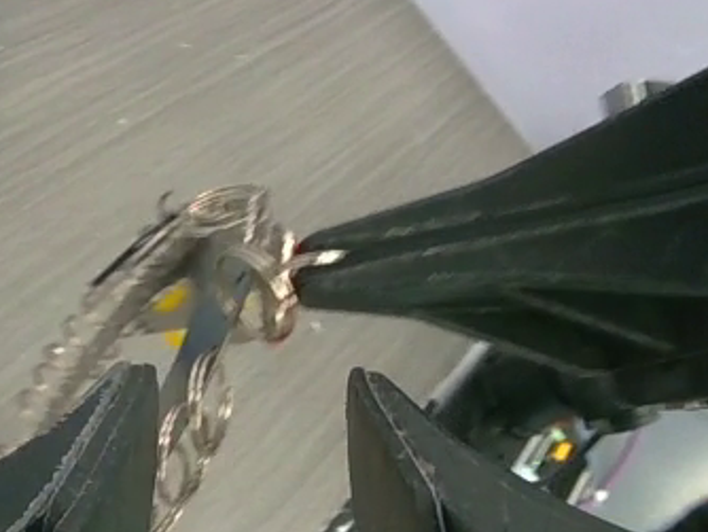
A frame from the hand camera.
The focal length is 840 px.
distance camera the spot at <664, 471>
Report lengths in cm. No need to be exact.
Approximately 74 centimeters.
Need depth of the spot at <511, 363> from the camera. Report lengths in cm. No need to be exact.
About 62 centimeters.
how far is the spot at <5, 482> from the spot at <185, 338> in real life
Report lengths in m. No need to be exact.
Around 0.09 meters.
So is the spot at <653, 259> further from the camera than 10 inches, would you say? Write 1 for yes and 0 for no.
0
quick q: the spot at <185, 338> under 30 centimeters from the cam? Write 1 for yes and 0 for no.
1
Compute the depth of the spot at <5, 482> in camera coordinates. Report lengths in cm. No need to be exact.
9 centimeters or so.
